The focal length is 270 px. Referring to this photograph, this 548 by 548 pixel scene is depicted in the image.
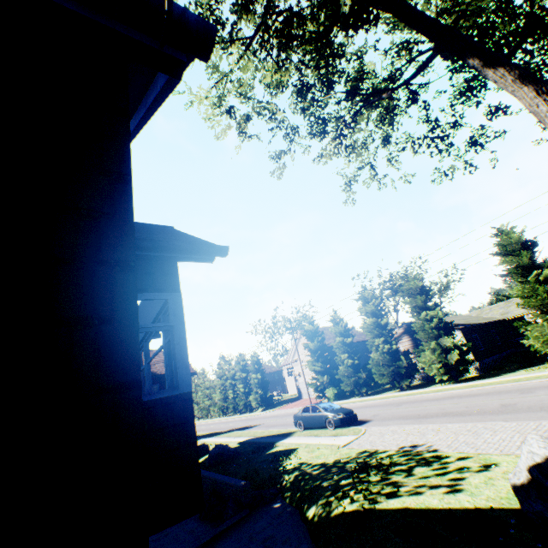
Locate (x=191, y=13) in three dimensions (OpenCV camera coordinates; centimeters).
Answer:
(-61, -193, 202)

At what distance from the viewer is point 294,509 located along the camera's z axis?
29.8 ft

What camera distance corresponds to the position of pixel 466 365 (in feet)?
78.8

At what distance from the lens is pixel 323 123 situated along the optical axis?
1447cm

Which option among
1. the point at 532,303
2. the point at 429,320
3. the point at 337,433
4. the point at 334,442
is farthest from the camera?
the point at 429,320

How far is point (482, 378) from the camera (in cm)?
2298

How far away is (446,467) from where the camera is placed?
26.3ft

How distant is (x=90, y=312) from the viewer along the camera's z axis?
4.03ft

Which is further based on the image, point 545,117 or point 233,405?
point 233,405

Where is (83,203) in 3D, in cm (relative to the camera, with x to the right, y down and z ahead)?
(-100, -37, 143)

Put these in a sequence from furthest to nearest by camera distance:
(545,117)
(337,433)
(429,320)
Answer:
(429,320) → (337,433) → (545,117)

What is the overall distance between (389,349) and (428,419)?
611 inches

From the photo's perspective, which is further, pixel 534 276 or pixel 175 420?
pixel 534 276

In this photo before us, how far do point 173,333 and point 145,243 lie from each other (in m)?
1.48

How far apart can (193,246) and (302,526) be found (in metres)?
8.83

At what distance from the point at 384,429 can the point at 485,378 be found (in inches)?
567

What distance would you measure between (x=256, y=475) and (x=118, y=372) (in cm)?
1486

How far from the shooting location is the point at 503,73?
6.57 metres

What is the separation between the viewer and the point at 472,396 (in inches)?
664

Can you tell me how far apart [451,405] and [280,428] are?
1394cm

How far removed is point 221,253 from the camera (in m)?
4.70

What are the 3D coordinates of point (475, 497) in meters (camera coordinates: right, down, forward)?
(4.52, 5.02, 6.14)

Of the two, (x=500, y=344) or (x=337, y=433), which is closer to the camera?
(x=337, y=433)
